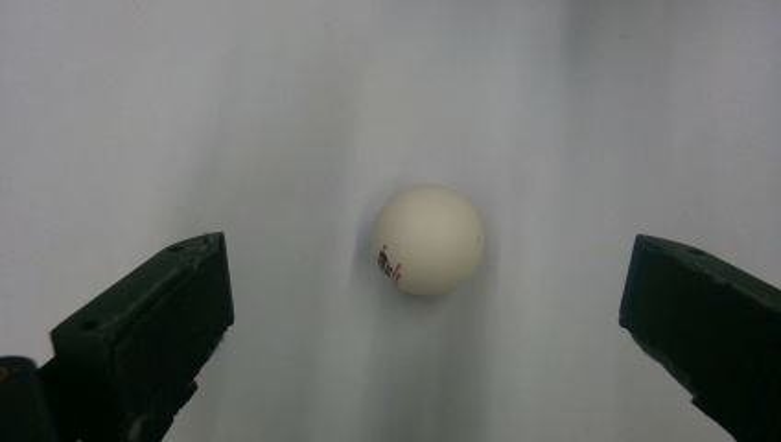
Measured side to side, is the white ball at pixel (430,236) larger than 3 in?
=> No.
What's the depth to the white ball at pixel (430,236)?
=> It's 5.3 in away.
